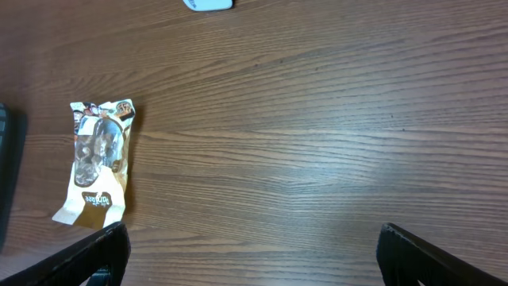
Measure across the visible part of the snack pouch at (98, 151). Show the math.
Physical span ~ 22.3 cm
Edges: (86, 226), (106, 103)
Span in the image = sqrt((106 - 86)**2 + (226 - 103)**2) = 125 px
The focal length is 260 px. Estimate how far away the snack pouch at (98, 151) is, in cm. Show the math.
Distance from the camera = focal length * physical span / span in the image = 260 * 22.3 / 125 = 46.4 cm
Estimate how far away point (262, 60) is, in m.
0.402
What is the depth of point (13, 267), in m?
0.540
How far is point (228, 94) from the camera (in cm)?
41.5
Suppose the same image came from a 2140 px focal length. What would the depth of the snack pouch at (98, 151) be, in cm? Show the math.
Distance from the camera = focal length * physical span / span in the image = 2140 * 22.3 / 125 = 381.8 cm
